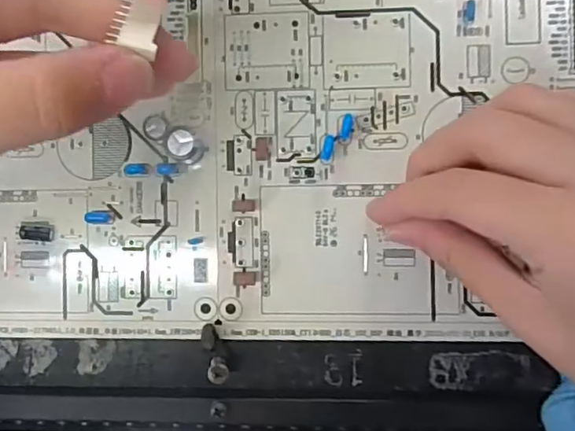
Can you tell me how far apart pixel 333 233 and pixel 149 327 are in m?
0.08

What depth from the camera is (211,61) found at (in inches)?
8.61

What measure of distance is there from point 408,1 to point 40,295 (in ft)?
0.61

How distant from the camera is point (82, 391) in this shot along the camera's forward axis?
21.9 centimetres

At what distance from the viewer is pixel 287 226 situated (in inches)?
8.73

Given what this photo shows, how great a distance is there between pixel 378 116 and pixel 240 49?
0.196 ft

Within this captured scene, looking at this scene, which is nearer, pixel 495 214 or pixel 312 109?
pixel 495 214

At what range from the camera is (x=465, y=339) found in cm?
22.6

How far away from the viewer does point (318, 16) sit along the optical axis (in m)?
0.22

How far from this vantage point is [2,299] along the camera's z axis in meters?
0.22

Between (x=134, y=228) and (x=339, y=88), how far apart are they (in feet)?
0.32

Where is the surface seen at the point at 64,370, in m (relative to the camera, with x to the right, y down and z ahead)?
(-0.090, 0.063, 0.218)

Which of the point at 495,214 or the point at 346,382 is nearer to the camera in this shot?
the point at 495,214

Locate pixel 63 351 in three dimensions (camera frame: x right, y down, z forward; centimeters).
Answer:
(-9.1, 5.5, 21.8)

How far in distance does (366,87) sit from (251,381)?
0.12 meters

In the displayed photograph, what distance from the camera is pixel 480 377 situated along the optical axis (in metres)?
0.23

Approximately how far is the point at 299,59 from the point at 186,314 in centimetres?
10.9

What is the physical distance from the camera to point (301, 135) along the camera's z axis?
0.726ft

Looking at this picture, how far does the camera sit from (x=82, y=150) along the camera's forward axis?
216 millimetres

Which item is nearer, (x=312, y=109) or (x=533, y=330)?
(x=533, y=330)

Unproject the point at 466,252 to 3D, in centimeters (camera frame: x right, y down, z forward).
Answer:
(5.6, 1.2, 19.3)
